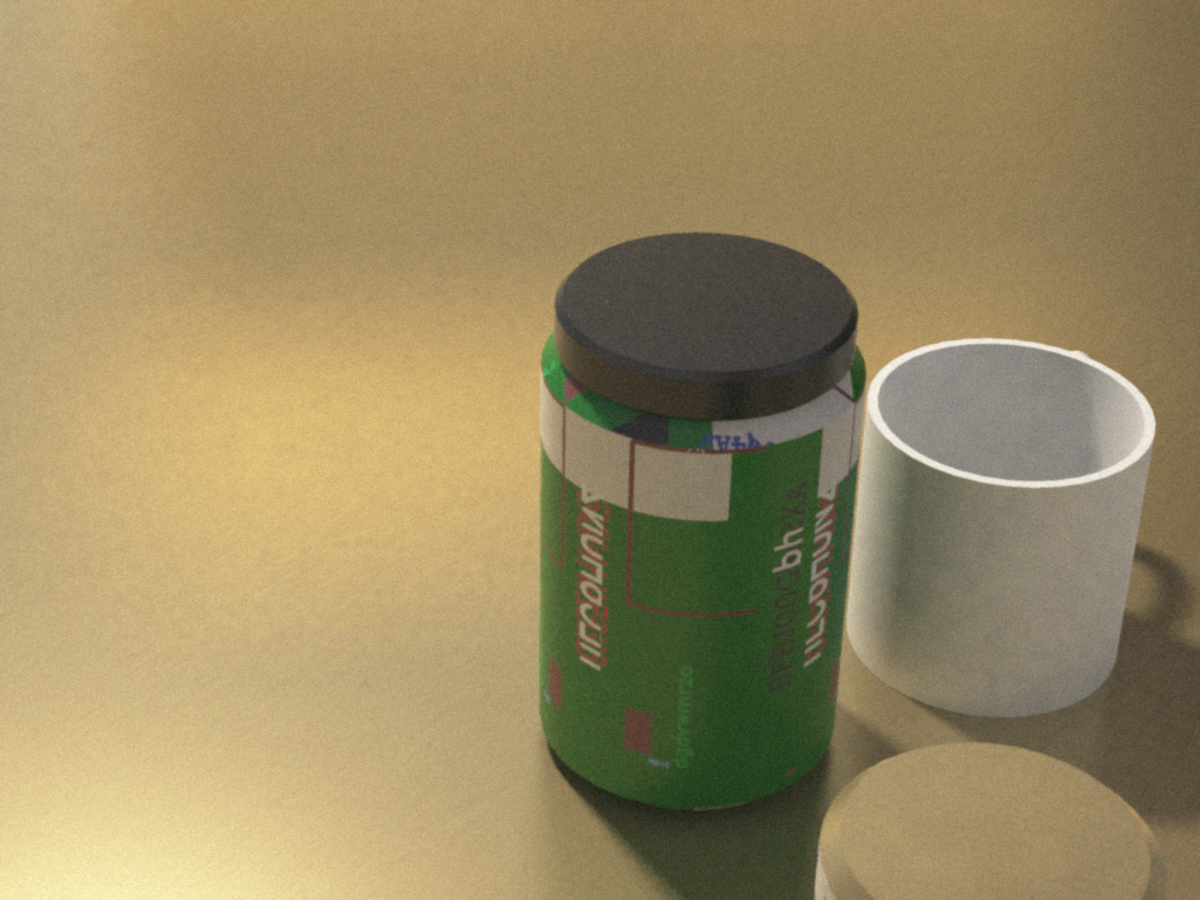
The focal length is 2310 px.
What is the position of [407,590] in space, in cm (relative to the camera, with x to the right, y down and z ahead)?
(-6.3, 4.6, 75.4)

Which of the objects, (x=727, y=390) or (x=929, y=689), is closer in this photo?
(x=727, y=390)

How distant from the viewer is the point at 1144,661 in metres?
0.73

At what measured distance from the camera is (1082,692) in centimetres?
71.0

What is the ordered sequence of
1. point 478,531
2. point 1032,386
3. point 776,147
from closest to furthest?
point 1032,386, point 478,531, point 776,147

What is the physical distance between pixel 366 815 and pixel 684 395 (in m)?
0.17

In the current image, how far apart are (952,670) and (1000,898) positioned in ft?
0.73

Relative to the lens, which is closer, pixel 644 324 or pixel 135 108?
pixel 644 324

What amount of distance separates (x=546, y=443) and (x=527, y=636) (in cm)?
12.2

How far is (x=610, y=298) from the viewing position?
0.62 metres

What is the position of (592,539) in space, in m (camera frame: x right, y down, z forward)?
(-0.002, 0.024, 0.621)

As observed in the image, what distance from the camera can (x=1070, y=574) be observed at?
0.68m

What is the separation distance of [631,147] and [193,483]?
323 mm

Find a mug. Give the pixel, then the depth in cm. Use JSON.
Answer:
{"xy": [994, 551], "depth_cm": 67.2}

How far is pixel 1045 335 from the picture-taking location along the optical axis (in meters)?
0.91

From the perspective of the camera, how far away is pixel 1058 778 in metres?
0.51

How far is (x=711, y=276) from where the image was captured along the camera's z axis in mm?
630

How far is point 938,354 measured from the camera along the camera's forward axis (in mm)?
727
